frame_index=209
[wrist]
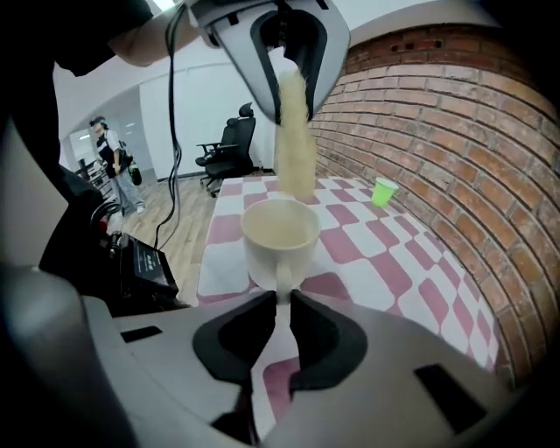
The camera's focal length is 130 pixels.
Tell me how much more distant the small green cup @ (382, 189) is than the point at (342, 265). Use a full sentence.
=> The depth of the small green cup @ (382, 189) exceeds that of the point at (342, 265) by 13.4 centimeters.
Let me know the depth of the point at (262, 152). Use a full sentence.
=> The range from the camera to the point at (262, 152) is 245.3 centimeters.
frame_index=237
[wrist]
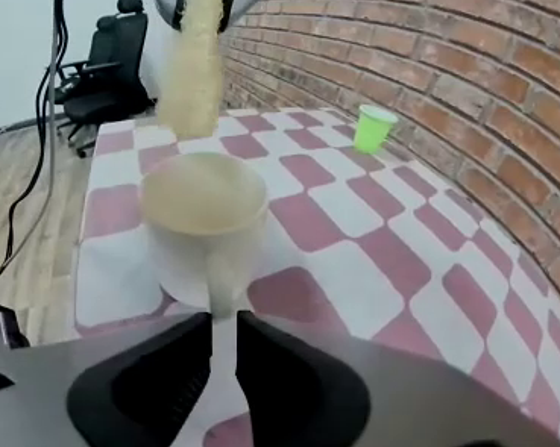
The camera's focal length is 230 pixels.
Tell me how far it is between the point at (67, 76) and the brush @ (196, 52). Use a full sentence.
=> The Euclidean distance from the point at (67, 76) to the brush @ (196, 52) measures 225.1 centimeters.
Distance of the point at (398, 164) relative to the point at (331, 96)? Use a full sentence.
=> A string stretched from the point at (331, 96) to the point at (398, 164) would measure 33.3 centimeters.
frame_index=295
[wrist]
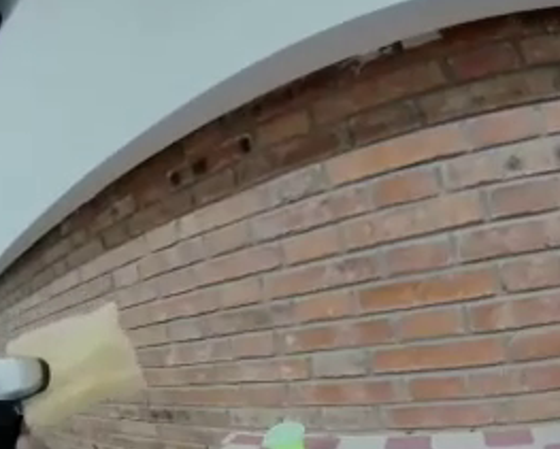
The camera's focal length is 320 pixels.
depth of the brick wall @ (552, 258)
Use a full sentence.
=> Measured from the camera, the brick wall @ (552, 258) is 43.6 centimeters away.
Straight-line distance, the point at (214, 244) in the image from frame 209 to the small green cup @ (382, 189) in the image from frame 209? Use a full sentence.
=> The straight-line distance between the point at (214, 244) in the image from frame 209 and the small green cup @ (382, 189) in the image from frame 209 is 47.1 centimeters.
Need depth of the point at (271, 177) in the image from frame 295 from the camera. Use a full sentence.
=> The z-distance from the camera to the point at (271, 177) in the image from frame 295 is 66.5 centimeters.
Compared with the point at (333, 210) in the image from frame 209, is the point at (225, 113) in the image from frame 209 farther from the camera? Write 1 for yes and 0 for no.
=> 1
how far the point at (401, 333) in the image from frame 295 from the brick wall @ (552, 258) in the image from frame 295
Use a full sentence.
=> A string stretched from the point at (401, 333) in the image from frame 295 to the brick wall @ (552, 258) in the image from frame 295 would measure 28.7 centimeters.
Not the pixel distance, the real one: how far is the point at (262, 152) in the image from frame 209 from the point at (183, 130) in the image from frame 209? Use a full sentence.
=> The point at (262, 152) in the image from frame 209 and the point at (183, 130) in the image from frame 209 are 168.6 centimeters apart.
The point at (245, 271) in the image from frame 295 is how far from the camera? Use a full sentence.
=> As far as I can tell, the point at (245, 271) in the image from frame 295 is 68.3 centimeters from the camera.
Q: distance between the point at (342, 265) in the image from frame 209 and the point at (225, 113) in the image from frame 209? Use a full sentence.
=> The 3D distance between the point at (342, 265) in the image from frame 209 and the point at (225, 113) in the image from frame 209 comes to 300.4 centimeters.
